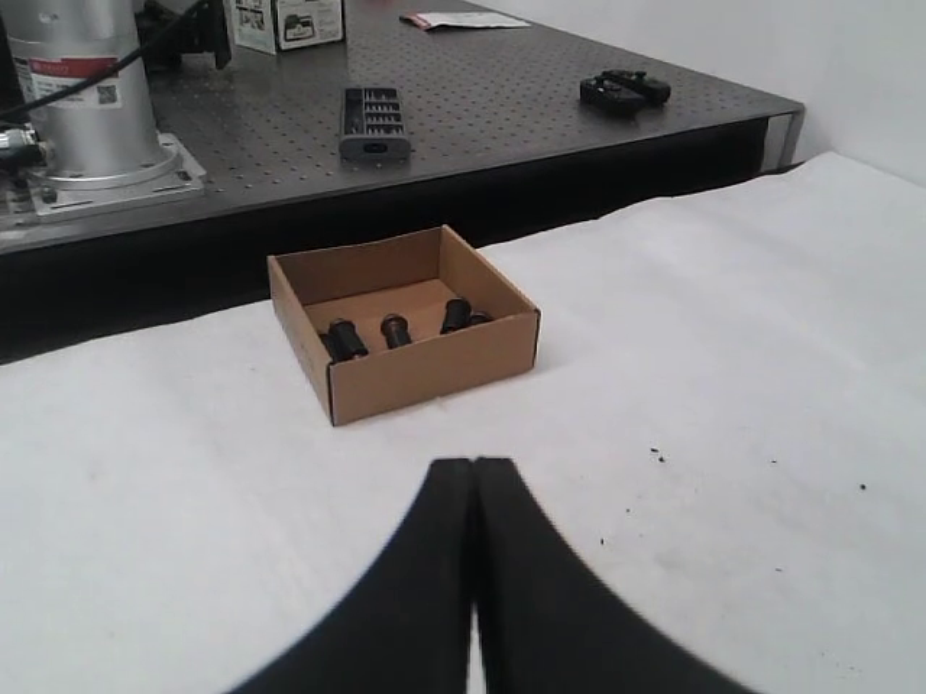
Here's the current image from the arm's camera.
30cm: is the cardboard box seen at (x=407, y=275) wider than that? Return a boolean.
False

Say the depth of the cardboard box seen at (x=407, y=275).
It's roughly 59.3cm from the lens.

